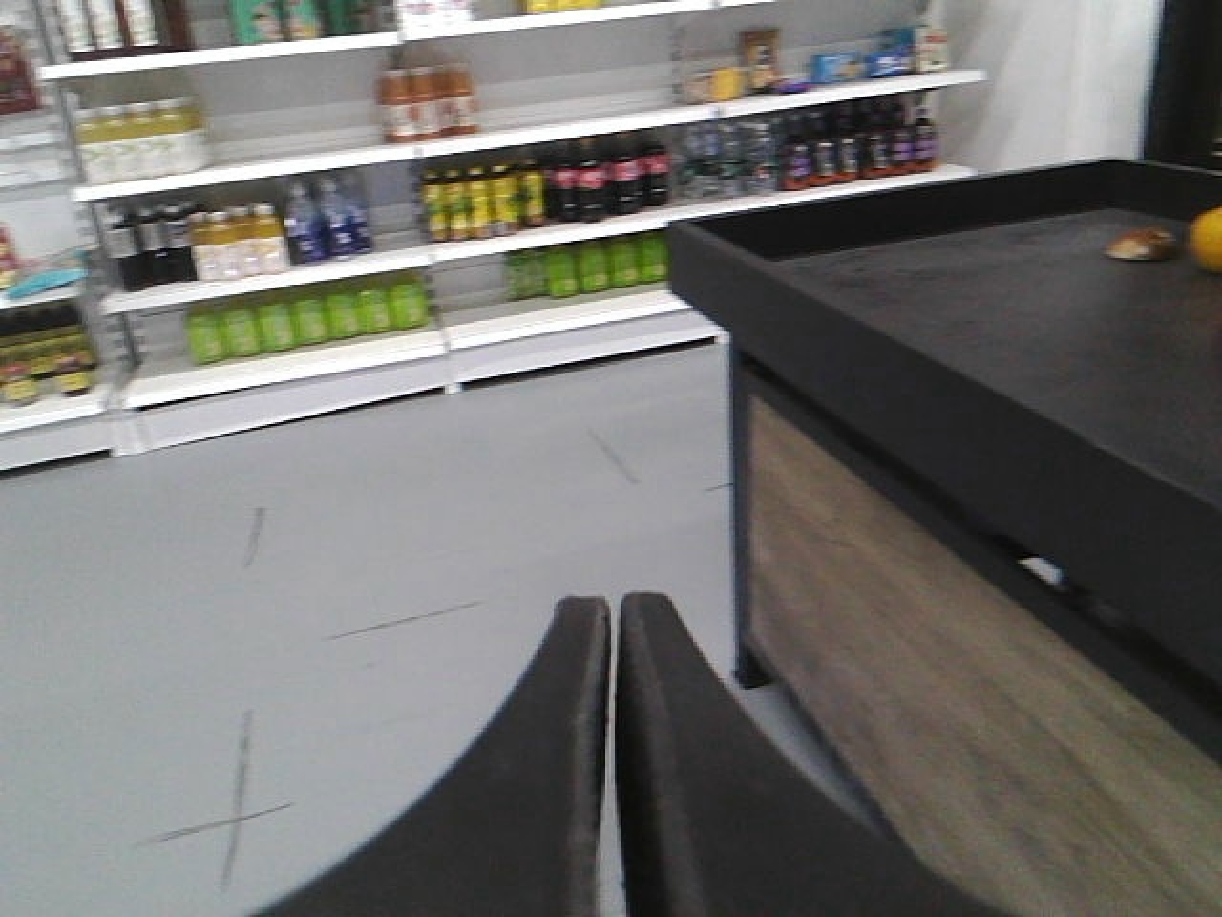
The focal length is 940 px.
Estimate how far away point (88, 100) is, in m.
2.634
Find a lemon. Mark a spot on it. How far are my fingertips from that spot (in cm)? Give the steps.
Where the fingertips would meet: at (609, 665), depth ≈ 12.0 cm
Lemon: at (1207, 228), depth ≈ 107.5 cm
Ahead = object depth − fingertip depth = 107.5 − 12.0 = 95.5 cm
Right of the fingertips ≈ 67.7 cm
Down from the fingertips ≈ -25.8 cm
Straight-line distance = √(ahead² + right² + down²) = √(95.5² + 67.7² + (-25.8)²) = 119.9 cm
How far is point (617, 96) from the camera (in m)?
3.060
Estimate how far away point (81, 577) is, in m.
2.038
